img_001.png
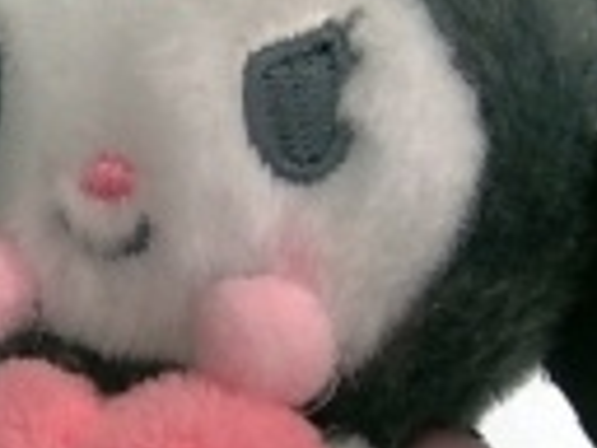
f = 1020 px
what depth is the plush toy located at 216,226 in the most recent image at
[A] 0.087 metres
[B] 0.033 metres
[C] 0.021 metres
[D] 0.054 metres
[A]
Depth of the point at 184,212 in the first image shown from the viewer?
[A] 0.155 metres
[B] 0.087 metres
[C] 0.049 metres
[B]
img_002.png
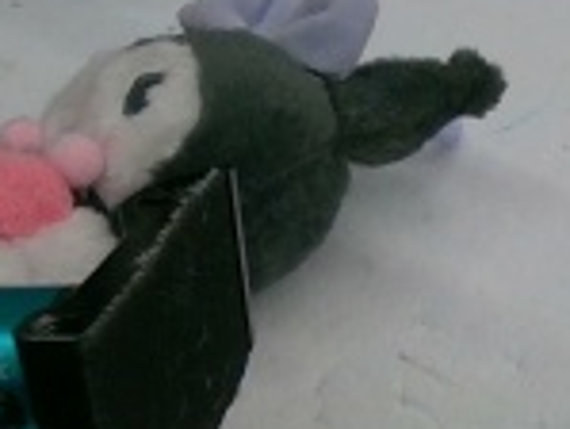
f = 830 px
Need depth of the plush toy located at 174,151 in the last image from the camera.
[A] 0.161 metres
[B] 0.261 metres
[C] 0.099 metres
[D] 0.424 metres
[A]
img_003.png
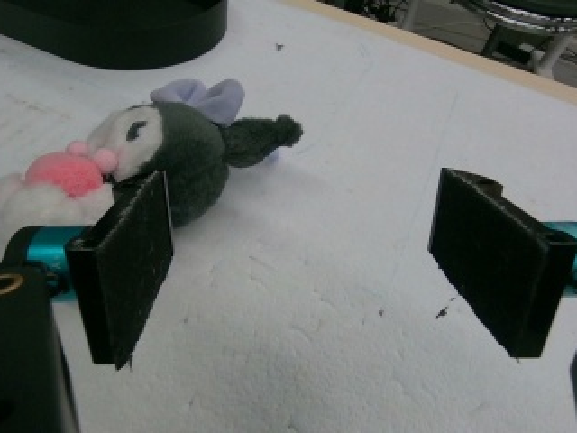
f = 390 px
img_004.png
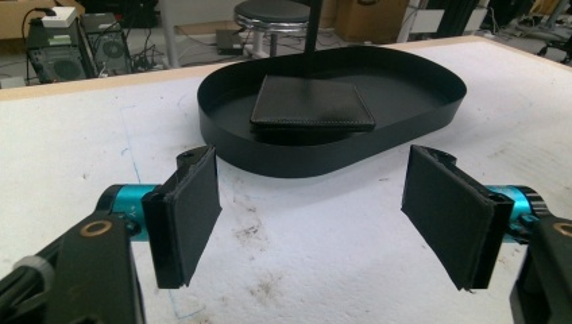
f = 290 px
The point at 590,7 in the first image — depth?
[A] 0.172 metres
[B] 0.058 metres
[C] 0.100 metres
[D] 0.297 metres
[C]
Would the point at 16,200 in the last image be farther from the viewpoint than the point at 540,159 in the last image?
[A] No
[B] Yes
[A]
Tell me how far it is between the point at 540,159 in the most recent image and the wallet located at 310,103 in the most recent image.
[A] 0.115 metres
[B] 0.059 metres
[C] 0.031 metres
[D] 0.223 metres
[D]
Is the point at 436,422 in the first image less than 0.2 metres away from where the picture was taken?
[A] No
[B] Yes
[B]
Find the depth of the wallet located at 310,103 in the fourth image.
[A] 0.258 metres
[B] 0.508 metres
[A]
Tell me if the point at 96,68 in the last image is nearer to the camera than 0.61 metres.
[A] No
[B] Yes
[A]
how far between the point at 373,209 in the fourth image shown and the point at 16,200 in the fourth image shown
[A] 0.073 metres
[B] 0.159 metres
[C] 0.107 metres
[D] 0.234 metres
[D]
